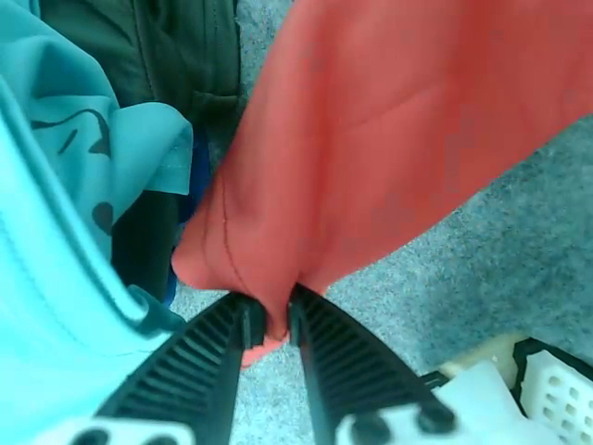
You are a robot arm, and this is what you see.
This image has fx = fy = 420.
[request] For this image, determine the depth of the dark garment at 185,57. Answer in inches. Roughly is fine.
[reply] 7 in
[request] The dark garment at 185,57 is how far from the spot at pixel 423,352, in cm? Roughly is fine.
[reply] 19 cm
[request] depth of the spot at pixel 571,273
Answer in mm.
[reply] 202 mm
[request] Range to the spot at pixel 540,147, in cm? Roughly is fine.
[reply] 19 cm
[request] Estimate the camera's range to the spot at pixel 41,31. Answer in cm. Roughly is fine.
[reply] 15 cm
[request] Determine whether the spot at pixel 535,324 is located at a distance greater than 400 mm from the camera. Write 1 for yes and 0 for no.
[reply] 0
